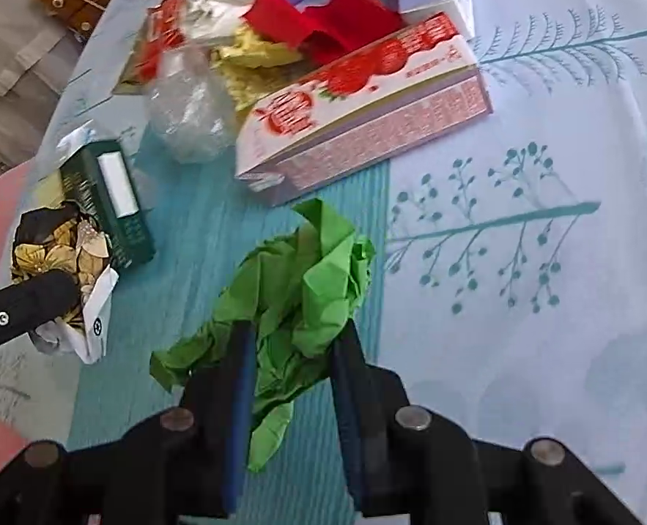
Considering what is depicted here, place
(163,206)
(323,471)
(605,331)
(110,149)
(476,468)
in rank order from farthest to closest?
(163,206)
(110,149)
(323,471)
(605,331)
(476,468)

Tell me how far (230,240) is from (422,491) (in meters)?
0.220

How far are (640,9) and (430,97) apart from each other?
154mm

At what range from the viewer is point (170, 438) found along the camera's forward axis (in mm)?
75

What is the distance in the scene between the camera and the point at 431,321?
0.196m

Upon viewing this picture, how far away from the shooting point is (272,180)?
0.763 feet

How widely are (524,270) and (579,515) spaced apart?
0.137 meters

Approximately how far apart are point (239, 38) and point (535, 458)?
281 millimetres

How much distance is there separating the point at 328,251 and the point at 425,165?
129 mm

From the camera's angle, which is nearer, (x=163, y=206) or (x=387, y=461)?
(x=387, y=461)

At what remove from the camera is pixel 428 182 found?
8.63 inches

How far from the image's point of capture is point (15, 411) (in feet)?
1.063

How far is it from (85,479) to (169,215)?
0.850 ft

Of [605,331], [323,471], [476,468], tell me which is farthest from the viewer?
[323,471]

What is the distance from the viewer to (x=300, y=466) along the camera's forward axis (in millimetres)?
200

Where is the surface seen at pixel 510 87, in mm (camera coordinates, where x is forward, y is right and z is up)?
(212, 102, 91)

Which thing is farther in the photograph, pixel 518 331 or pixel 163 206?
pixel 163 206

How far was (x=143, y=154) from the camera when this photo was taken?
345mm

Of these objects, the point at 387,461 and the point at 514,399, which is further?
the point at 514,399

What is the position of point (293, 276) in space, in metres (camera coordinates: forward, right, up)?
(0.117, -0.008, -0.004)

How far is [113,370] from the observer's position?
0.279 metres

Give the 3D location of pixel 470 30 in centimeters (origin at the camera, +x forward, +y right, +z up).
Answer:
(22.6, 8.8, 13.2)

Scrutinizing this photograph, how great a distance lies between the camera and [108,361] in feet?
0.932
